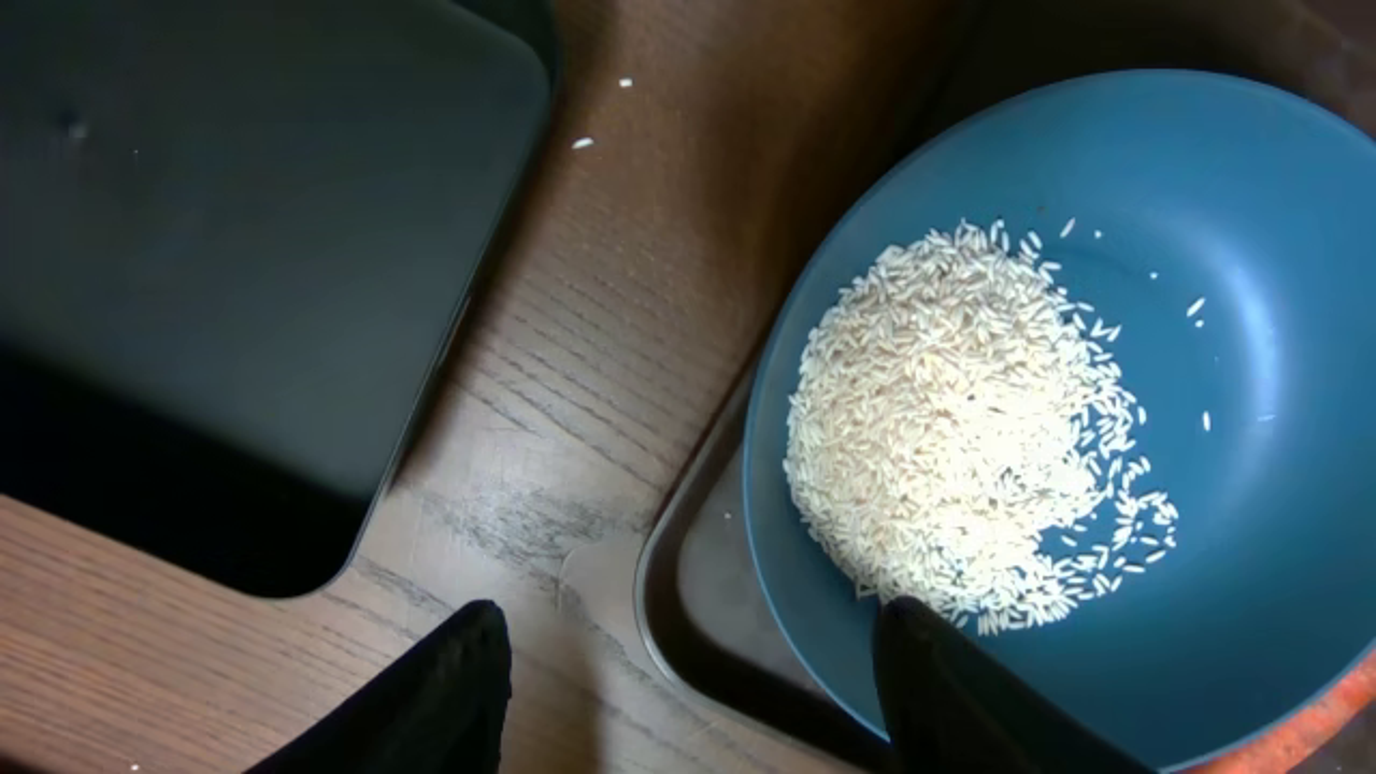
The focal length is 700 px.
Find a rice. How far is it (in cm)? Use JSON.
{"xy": [949, 459], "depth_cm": 22.8}
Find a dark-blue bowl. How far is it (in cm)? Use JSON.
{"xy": [1192, 162], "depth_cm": 19.6}
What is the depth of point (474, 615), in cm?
8.6
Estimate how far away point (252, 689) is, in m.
0.25
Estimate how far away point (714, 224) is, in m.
0.22
